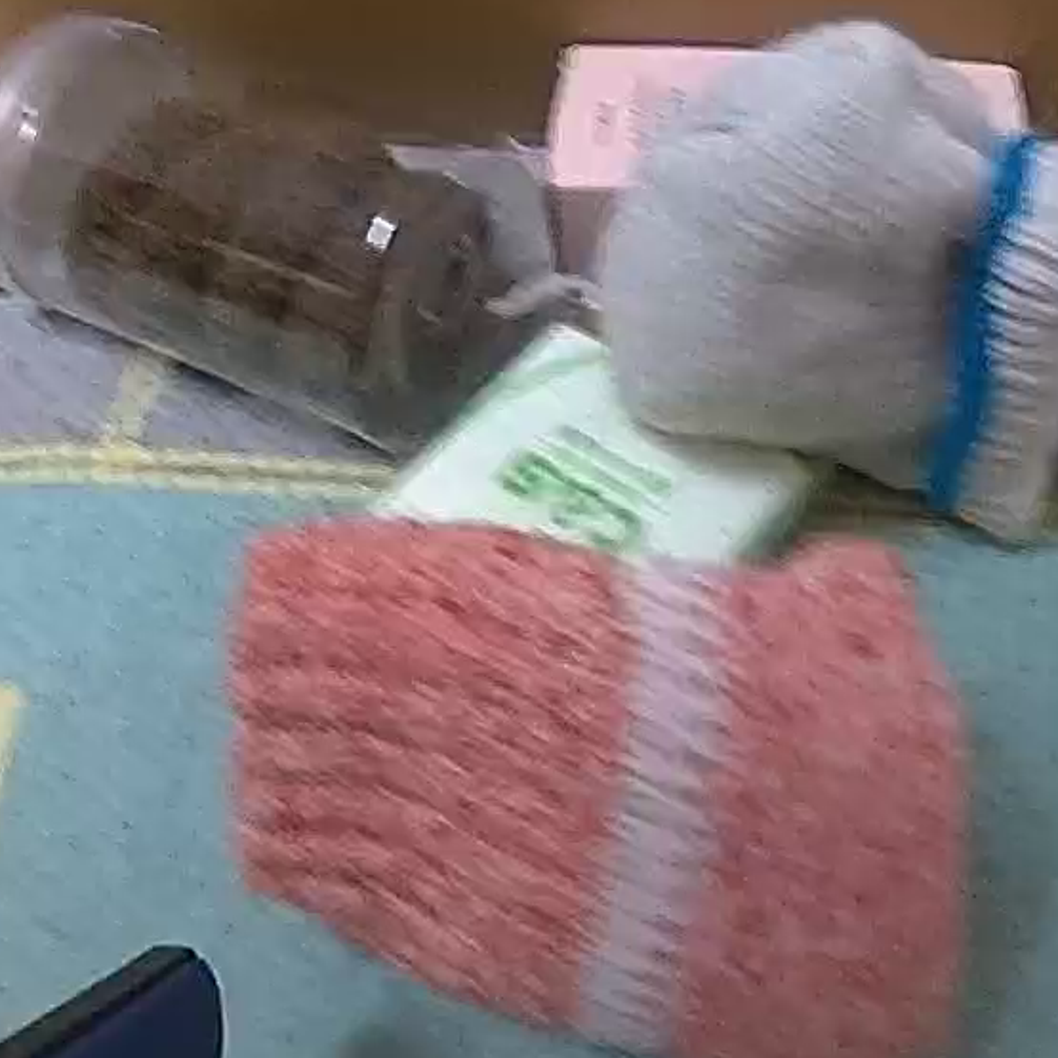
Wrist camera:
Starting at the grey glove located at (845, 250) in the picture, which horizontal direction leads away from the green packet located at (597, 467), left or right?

right

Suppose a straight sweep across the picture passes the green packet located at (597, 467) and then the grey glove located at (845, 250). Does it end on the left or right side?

right

